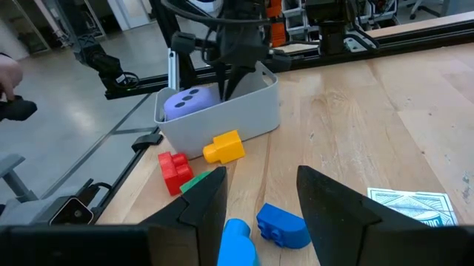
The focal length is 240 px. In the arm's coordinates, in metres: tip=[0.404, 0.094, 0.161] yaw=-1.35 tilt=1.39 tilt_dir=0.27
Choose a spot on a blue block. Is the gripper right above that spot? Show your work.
Blue block: at (283, 224)
Where the gripper would land: below the picture
Error right in the picture ≈ 0.001 m
Error up in the picture ≈ 0.062 m
Picture right, in the arm's axes = (cos(yaw), sin(yaw)) = (cos(-1.35), sin(-1.35)) = (0.219, -0.976)
Picture up, in the arm's axes = (-sin(yaw), cos(yaw)) = (0.976, 0.219)
Move = error right · picture right + error up · picture up = 0.001 · (0.219, -0.976) + 0.062 · (0.976, 0.219) = (0.061, 0.013) m
New position = tip + move = (0.404, 0.094) + (0.061, 0.013) = (0.465, 0.107) m
Length of the move = √(0.061² + 0.013²) = 0.062 m
Lined up (within 0.02 m)? 0.062 ≥ 0.02, so no
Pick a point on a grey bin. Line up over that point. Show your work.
Grey bin: at (244, 111)
Where the gripper would land: below the picture
Error right in the picture ≈ -0.023 m
Error up in the picture ≈ 0.232 m
Picture right, in the arm's axes = (cos(yaw), sin(yaw)) = (cos(-1.35), sin(-1.35)) = (0.219, -0.976)
Picture up, in the arm's axes = (-sin(yaw), cos(yaw)) = (0.976, 0.219)
Move = error right · picture right + error up · picture up = -0.023 · (0.219, -0.976) + 0.232 · (0.976, 0.219) = (0.221, 0.073) m
New position = tip + move = (0.404, 0.094) + (0.221, 0.073) = (0.625, 0.167) m
Length of the move = √(0.221² + 0.073²) = 0.233 m
Already lined up (within 0.02 m)? 0.233 ≥ 0.02, so no
